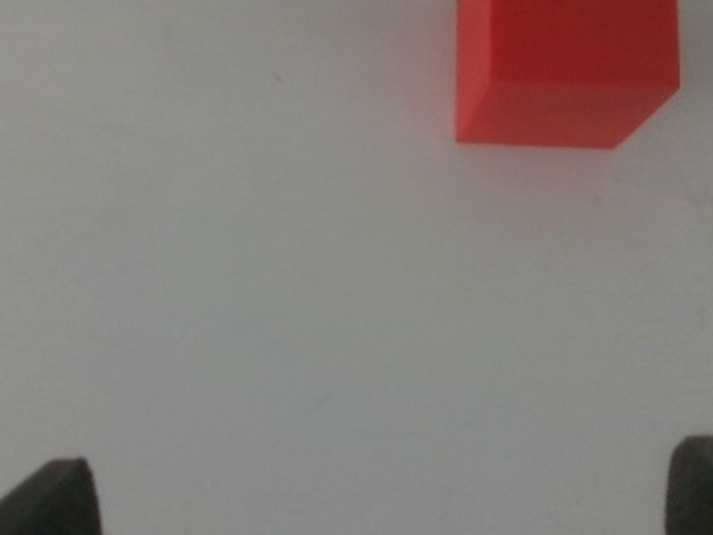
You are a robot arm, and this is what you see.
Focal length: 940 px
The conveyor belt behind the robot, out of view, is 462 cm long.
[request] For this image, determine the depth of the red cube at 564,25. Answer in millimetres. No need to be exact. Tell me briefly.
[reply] Depth: 236 mm.
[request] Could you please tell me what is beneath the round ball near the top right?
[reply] The object near the top right is a block rather than a ball, and it's on a plain, light surface.
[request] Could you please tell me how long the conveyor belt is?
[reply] 462 cm long
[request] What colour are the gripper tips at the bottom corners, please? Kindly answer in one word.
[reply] Black
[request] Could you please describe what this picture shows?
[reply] A red block sits near the top right of a plain, light grey surface, with the dark tips of a gripper visible at the bottom corners.
